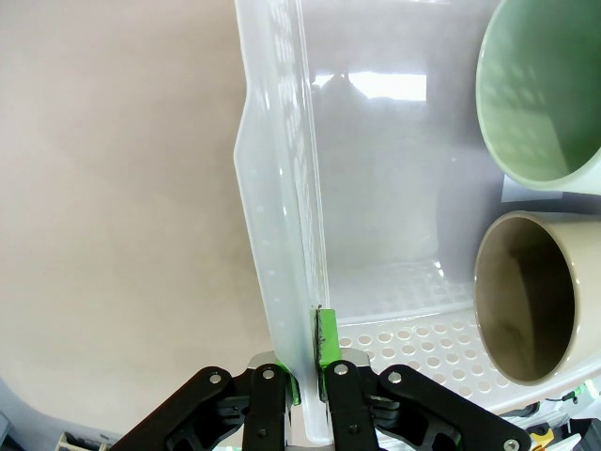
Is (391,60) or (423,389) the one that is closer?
(423,389)

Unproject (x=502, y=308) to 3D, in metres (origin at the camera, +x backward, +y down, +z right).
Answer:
(-0.181, 0.048, 0.126)

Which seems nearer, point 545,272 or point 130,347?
point 545,272

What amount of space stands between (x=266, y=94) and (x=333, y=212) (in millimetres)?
110

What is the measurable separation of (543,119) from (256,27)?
16.1 cm

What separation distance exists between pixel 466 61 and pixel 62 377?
0.41 m

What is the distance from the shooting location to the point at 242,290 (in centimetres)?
19.7

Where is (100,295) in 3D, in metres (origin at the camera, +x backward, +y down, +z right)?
(-0.201, 0.044, -0.136)

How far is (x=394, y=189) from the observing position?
0.17m

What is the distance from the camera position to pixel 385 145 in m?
0.16

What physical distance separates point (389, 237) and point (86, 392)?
31.2cm

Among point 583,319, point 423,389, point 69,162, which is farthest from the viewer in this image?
point 69,162

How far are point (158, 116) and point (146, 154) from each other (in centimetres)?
2.1

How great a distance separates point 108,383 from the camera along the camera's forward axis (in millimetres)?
250

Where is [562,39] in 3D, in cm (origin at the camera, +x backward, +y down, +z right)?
(-12.3, -10.4, 14.3)

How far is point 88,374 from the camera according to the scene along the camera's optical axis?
0.25 meters

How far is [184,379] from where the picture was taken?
23.9 centimetres

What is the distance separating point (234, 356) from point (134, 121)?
0.541ft

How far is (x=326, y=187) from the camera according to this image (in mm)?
173

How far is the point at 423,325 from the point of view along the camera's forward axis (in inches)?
8.12

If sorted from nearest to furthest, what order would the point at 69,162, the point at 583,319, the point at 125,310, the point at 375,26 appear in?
the point at 583,319 < the point at 375,26 < the point at 69,162 < the point at 125,310

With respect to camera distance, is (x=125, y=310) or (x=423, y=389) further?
(x=125, y=310)

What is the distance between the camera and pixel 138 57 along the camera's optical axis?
13.5 cm
